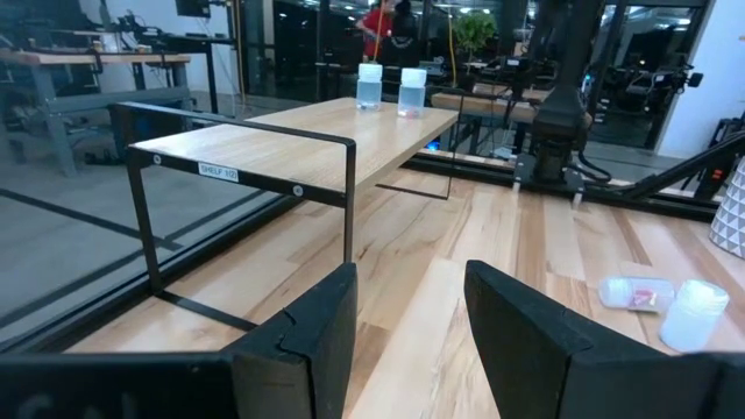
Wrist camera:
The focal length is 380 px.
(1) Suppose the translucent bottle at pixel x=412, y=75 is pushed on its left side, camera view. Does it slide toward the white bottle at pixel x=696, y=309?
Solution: Yes
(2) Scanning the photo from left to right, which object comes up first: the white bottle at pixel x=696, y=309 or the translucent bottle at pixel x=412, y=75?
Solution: The translucent bottle
